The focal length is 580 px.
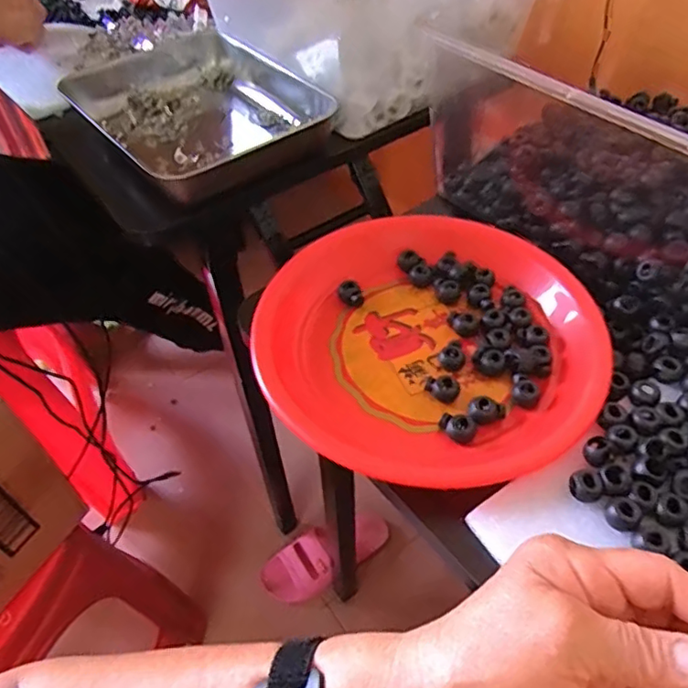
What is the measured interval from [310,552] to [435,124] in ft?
2.411

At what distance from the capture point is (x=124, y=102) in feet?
2.085

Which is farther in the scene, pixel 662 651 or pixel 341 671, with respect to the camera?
pixel 341 671

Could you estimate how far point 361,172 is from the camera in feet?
2.501

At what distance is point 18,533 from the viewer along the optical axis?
0.564 m

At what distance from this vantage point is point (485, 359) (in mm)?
384

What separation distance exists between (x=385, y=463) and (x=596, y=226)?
250 millimetres

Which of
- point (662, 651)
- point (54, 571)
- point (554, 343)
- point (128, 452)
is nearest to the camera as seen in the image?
point (662, 651)

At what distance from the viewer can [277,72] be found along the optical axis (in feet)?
2.019

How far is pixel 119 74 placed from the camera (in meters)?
0.629

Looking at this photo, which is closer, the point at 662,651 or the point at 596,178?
the point at 662,651

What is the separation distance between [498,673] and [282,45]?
0.660 m

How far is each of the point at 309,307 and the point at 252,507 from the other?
0.749m

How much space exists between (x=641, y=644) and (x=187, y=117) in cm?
63.8

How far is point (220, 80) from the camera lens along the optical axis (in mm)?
689

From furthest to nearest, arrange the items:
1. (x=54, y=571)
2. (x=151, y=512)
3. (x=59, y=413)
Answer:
(x=151, y=512) > (x=59, y=413) > (x=54, y=571)

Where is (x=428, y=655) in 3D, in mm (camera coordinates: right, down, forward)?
(35, 128, 238)

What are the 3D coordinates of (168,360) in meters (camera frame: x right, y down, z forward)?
(-0.417, 0.040, 1.381)

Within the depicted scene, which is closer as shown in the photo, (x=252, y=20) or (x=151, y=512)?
(x=252, y=20)

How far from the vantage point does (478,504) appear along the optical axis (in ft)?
1.063

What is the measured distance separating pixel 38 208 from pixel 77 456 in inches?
14.43

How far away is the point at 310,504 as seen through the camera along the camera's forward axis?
109.1 centimetres

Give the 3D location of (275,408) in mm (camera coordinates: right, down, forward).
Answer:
(-41, 39, 351)
